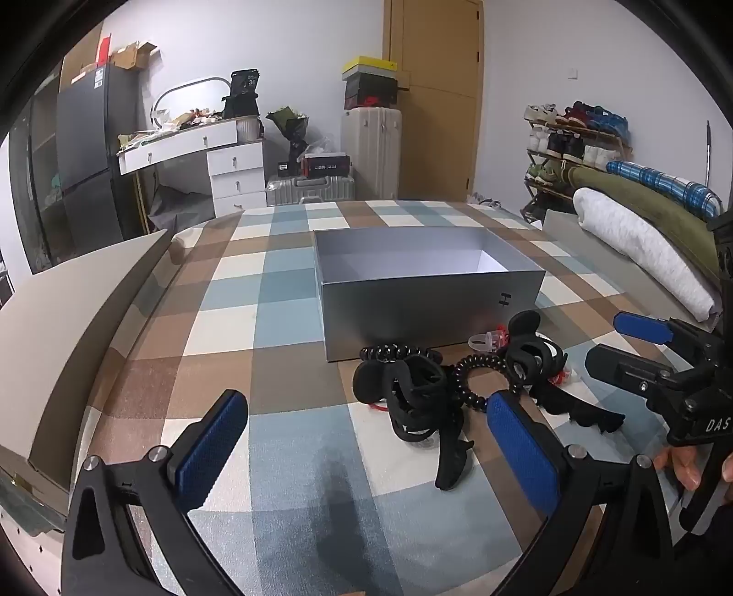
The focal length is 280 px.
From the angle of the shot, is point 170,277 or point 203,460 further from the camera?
point 170,277

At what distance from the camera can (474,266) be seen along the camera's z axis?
0.291 m

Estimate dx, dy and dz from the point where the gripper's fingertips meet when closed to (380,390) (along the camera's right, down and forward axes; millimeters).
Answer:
(8, 11, 32)

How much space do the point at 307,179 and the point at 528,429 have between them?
1.485m

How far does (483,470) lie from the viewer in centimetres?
13.2

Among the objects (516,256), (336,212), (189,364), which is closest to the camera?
(189,364)

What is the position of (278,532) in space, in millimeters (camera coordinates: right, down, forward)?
(-43, 107, 102)

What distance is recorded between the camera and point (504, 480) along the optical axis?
125mm

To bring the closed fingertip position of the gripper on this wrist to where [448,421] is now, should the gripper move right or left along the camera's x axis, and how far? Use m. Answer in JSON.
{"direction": "right", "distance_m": 0.047}

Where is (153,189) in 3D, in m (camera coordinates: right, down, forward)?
(-1.569, -0.915, 1.486)

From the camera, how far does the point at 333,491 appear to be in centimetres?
12.4

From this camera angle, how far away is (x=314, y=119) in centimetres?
161.9

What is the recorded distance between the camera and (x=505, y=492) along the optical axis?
4.69 inches

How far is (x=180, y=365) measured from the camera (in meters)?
0.185

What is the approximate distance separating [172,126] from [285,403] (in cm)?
183.3

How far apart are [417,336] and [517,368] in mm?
77

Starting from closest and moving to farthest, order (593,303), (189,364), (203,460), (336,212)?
(203,460)
(189,364)
(593,303)
(336,212)

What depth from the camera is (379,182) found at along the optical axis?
5.222 ft

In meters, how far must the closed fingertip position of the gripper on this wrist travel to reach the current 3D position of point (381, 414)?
0.046

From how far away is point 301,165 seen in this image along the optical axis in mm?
1357

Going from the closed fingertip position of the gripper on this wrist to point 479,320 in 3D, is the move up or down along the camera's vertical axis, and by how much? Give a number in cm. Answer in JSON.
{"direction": "up", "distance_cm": 2.9}

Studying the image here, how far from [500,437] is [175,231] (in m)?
1.937

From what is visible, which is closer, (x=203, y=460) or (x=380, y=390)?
(x=203, y=460)

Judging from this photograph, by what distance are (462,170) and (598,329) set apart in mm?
2387

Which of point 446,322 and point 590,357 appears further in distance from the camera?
point 446,322

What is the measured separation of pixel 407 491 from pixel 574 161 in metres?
1.619

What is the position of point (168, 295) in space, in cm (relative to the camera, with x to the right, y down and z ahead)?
(-22.5, -2.0, 26.2)
